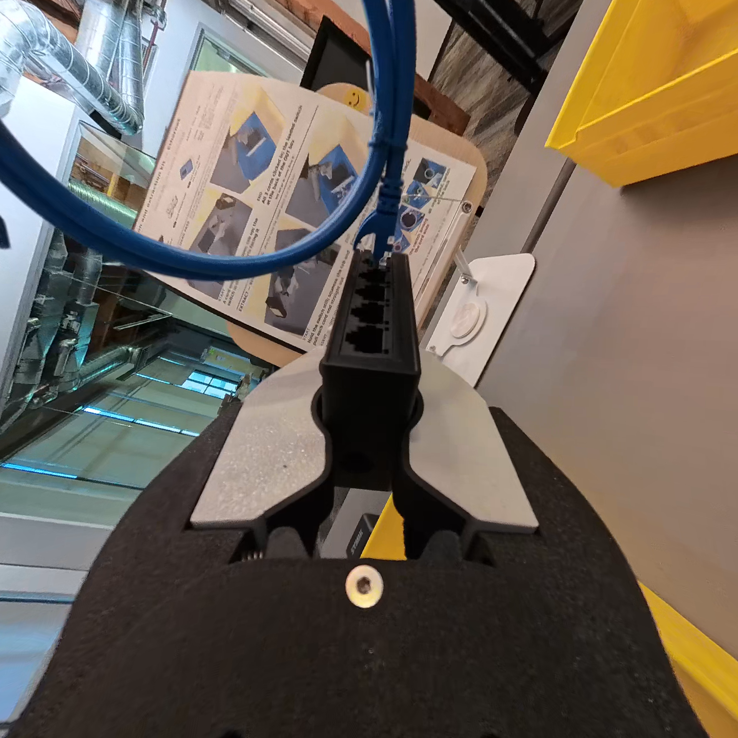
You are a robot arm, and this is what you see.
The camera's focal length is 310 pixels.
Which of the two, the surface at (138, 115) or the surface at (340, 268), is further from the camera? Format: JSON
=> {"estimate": "surface at (138, 115)"}
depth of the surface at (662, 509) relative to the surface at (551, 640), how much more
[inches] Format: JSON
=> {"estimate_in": 7.3}
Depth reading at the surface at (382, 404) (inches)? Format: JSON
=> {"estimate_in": 3.2}
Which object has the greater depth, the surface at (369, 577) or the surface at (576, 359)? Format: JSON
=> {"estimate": "surface at (576, 359)"}
